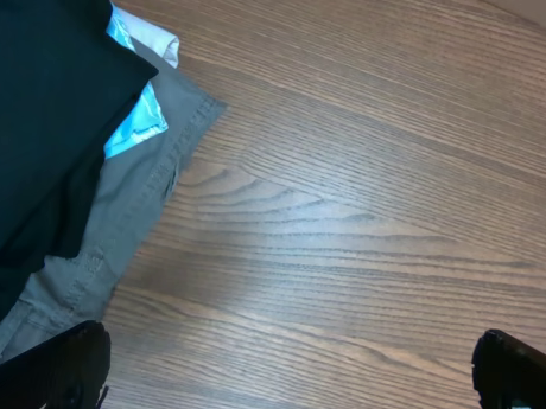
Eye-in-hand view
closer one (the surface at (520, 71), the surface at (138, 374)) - The surface at (138, 374)
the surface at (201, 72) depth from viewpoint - 355 millimetres
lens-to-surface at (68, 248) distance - 274 millimetres
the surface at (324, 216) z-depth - 367 millimetres
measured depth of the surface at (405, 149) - 381 millimetres
